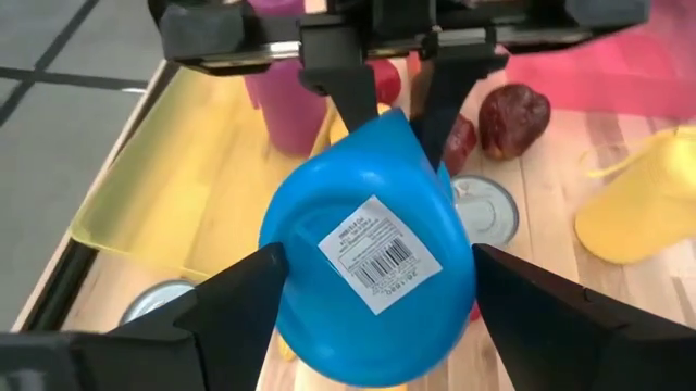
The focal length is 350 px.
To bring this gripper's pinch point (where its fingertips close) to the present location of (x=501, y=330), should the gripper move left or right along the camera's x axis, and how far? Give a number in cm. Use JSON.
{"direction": "right", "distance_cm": 2.9}

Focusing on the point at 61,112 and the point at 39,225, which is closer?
the point at 39,225

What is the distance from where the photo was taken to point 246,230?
13.82 inches

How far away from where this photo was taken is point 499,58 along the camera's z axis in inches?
4.82

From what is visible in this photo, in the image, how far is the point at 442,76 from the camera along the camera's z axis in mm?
124

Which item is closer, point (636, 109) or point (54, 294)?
point (54, 294)

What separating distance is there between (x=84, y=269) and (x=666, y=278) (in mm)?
555

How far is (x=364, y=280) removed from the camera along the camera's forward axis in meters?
0.095

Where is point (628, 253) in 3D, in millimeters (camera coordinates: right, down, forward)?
(255, 51, 320)

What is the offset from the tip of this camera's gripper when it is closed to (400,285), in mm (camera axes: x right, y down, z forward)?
(3, 4, -17)

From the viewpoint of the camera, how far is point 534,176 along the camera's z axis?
1.262 ft

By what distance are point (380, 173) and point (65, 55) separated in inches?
84.17

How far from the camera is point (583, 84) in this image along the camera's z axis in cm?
39.5

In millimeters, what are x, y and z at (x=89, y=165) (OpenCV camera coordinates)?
(-1020, -130, 1364)

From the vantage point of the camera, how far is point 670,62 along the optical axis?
18.33 inches

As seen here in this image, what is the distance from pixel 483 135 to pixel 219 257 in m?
0.301

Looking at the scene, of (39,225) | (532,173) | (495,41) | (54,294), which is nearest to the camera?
(495,41)

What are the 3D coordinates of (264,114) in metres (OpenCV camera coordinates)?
(-0.087, -0.086, 0.358)

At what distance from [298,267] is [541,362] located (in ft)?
0.207

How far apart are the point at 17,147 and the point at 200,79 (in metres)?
1.491

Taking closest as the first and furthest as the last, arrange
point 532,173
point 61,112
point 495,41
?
point 495,41, point 532,173, point 61,112

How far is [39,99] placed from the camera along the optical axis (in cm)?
150.6

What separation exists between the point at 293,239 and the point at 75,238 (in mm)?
311

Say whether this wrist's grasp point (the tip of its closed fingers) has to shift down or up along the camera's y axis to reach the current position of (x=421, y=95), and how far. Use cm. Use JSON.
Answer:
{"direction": "up", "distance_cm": 5.9}

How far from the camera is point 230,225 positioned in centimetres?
35.3

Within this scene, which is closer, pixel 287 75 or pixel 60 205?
pixel 287 75

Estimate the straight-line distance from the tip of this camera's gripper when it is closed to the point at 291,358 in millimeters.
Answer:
229
